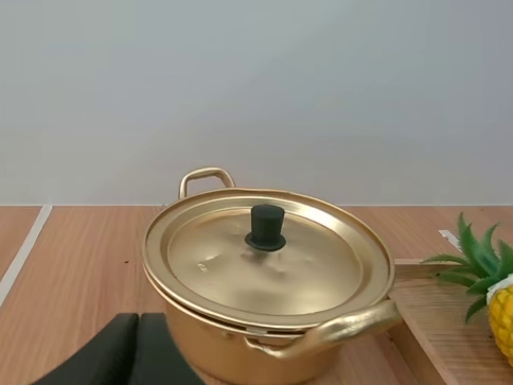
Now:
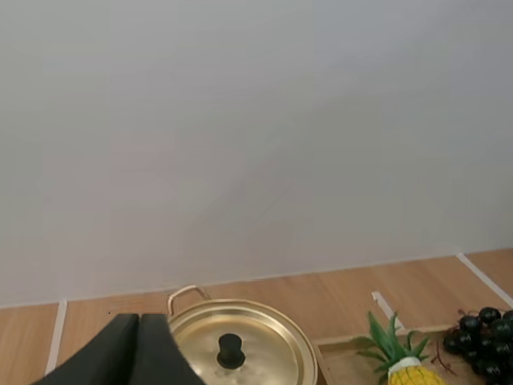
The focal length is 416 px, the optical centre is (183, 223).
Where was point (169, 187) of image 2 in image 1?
[196, 54]
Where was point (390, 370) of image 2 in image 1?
[492, 290]
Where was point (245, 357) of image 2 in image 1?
[286, 242]
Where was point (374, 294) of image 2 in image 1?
[443, 232]
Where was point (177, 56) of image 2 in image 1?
out of view
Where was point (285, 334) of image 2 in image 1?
[343, 232]
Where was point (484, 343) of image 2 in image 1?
out of view
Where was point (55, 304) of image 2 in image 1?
[37, 208]
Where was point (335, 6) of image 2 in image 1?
out of view
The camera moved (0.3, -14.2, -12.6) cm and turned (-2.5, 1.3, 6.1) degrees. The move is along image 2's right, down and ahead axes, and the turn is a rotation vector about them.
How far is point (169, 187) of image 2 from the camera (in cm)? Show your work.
Same point in image 1: (196, 54)
Lens distortion: small
Without the rotation = (196, 54) rotated by (2.5, -1.3, -6.1) degrees = (167, 33)
Shift in y = 33 - 187 = -154 px
Pixels from centre = 33 - 223 = -190 px
Depth = (focal length * move down - pixels from centre * move ahead) / shift = (416 * (-14.2) - (-190) * (-12.6)) / (-154) = (-5907.2 - 2394) / (-154) = -8301.2 / (-154) = 53.9 cm
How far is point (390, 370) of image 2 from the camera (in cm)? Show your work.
Same point in image 1: (492, 290)
Lens distortion: small
Without the rotation = (492, 290) rotated by (2.5, -1.3, -6.1) degrees = (481, 239)
Shift in y = 239 - 370 = -131 px
Pixels from centre = 239 - 223 = 16 px
Depth = (focal length * move down - pixels from centre * move ahead) / shift = (416 * (-14.2) - 16 * (-12.6)) / (-131) = (-5907.2 - (-201.6)) / (-131) = -5705.6 / (-131) = 43.6 cm
